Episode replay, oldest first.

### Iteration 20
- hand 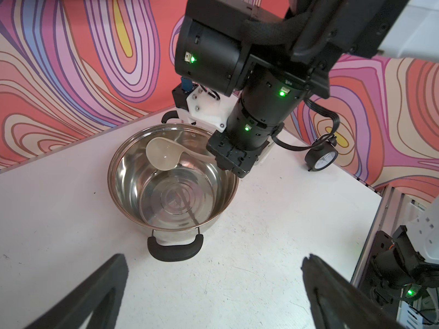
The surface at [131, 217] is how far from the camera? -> Depth: 30.6 cm.

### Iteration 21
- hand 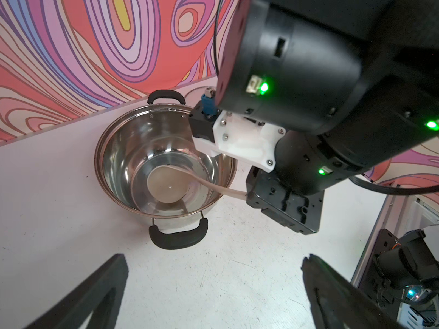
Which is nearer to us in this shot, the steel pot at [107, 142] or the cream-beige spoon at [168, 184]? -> Going with the steel pot.
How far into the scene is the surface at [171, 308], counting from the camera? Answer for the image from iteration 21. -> I'd estimate 31.1 cm.
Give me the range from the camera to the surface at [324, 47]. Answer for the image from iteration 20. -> That's 13.6 cm.
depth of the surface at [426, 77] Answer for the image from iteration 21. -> Looks like 8.0 cm.
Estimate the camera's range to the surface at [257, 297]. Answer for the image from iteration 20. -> 36.2 cm or so.
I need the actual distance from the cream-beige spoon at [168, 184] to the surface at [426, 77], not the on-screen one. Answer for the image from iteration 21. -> approx 42.2 cm
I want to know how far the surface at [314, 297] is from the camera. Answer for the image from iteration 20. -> I'd say 8.6 cm.
